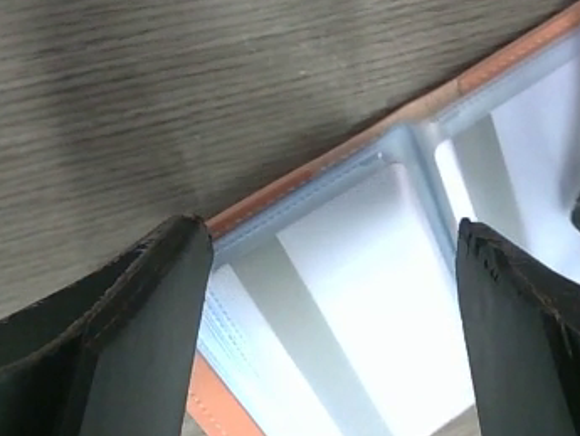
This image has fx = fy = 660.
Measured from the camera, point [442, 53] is 0.160 m away.
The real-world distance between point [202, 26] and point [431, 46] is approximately 0.057 m.
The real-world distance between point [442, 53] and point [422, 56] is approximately 0.006 m.
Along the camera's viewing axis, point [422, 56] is 0.159 m out.
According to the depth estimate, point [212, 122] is 0.150 m from the camera.
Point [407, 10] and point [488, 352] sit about 0.081 m from each other.
